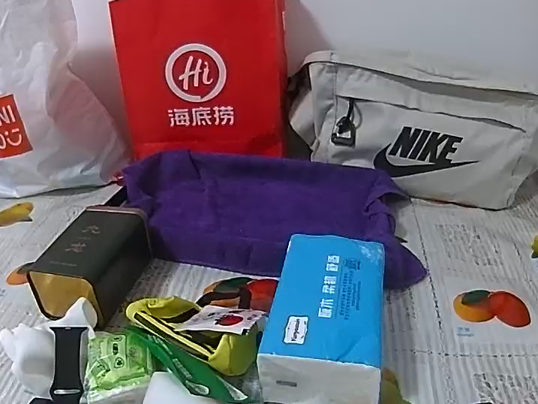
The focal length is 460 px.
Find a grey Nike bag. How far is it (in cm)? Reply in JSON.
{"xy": [454, 134], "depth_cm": 54.8}
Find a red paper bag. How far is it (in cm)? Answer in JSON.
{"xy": [199, 53], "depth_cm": 57.5}
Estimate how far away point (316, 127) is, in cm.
62.5
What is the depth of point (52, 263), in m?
0.404
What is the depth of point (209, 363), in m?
0.354
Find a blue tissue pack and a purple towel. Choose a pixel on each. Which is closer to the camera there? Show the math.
Blue tissue pack: at (320, 345), depth ≈ 32.0 cm
Purple towel: at (233, 212), depth ≈ 58.0 cm
Depths: 32.0 < 58.0
Answer: blue tissue pack
